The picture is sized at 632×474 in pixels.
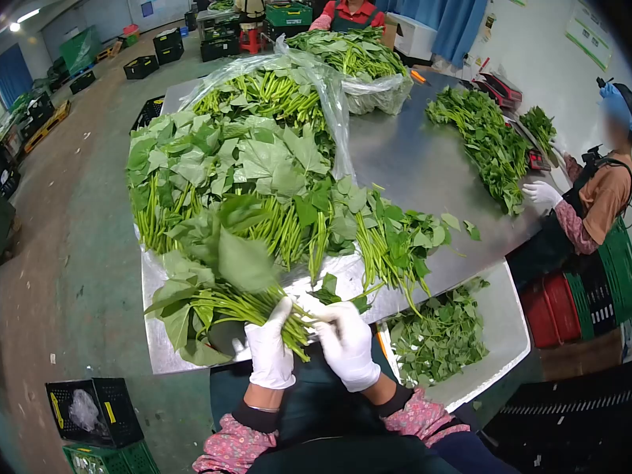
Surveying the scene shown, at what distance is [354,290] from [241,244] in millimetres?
356

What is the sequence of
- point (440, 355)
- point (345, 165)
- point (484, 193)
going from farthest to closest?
point (440, 355) > point (484, 193) > point (345, 165)

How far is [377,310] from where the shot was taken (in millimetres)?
507

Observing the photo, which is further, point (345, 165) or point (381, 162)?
point (381, 162)

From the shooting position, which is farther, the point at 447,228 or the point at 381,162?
the point at 381,162

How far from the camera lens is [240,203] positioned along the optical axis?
247mm

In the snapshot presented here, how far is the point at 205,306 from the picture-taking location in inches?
10.81

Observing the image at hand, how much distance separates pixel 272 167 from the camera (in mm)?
384

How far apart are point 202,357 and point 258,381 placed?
3.37 inches

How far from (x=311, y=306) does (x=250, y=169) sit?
0.955 ft

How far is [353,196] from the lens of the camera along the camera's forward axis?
568 mm

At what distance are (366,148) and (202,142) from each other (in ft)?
2.198

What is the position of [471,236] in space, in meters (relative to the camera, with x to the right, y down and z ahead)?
(0.469, -0.002, 0.621)

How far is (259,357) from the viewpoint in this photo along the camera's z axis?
0.289 meters

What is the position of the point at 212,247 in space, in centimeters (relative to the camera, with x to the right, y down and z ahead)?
(-10.6, 1.1, 23.3)

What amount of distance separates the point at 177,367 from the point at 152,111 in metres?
2.252

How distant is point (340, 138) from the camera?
0.560 meters

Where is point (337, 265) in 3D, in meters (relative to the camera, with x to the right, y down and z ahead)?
(0.049, 0.063, 0.544)

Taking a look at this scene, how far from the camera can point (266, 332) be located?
30.3 centimetres

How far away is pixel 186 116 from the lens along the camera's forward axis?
36.4 cm

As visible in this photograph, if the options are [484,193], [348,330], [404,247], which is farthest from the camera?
[484,193]

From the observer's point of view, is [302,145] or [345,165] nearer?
[302,145]

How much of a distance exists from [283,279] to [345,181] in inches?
10.53
